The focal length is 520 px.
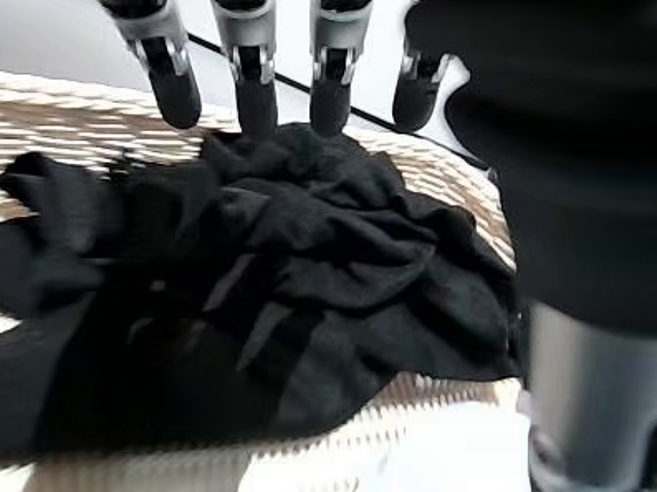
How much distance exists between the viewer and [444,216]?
0.301 m

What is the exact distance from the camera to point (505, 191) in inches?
2.66

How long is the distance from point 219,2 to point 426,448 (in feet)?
0.639

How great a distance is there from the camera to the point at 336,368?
0.241 meters

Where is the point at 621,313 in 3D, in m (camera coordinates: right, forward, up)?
(0.034, 0.065, -0.008)

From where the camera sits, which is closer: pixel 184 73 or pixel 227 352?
pixel 184 73

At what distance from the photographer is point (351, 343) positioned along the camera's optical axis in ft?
0.821

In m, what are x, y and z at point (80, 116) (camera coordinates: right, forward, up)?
(-0.123, 0.249, 0.064)

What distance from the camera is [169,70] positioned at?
145mm

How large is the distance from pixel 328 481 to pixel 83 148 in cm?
19.9

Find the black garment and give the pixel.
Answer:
(240, 272)

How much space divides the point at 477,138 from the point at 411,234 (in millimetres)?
228

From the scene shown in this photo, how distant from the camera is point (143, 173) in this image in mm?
248

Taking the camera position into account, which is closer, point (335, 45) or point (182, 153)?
point (335, 45)

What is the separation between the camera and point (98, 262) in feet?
0.738

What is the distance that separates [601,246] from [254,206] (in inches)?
8.13

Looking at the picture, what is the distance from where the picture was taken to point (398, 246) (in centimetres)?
28.1
